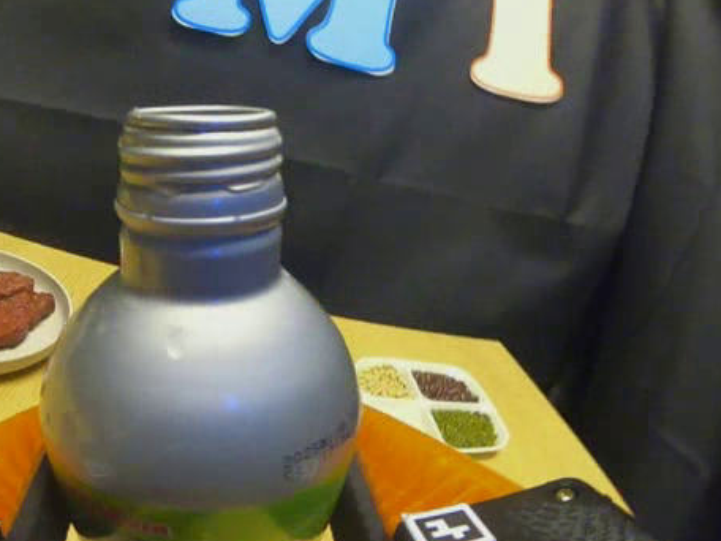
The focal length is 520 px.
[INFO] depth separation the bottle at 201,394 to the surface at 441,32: 62.0 cm
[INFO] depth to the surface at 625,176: 80.6 cm
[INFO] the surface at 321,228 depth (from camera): 76.5 cm
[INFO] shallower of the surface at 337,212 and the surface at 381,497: The surface at 381,497
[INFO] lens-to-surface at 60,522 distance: 9.5 cm
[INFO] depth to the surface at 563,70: 76.9 cm
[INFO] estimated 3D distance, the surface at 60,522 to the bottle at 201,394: 6.4 cm
